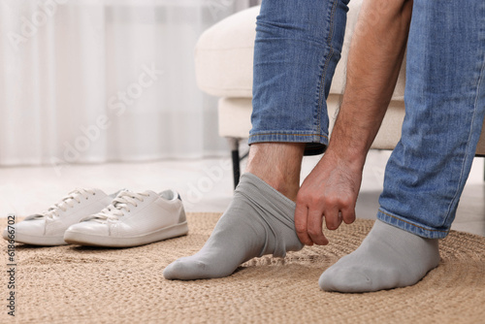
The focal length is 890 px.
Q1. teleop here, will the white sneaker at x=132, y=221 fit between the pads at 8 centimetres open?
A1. No.

